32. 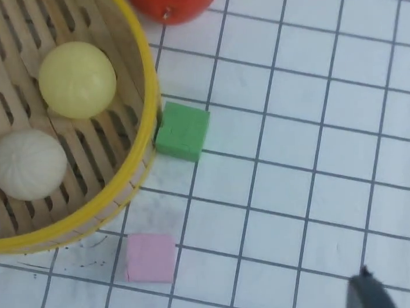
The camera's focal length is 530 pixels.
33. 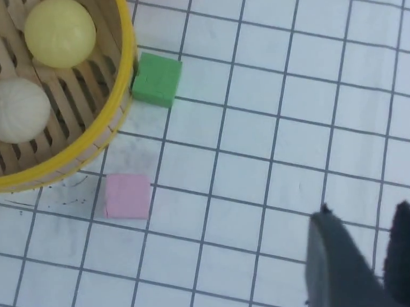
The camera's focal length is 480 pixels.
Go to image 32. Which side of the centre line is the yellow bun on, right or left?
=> Left
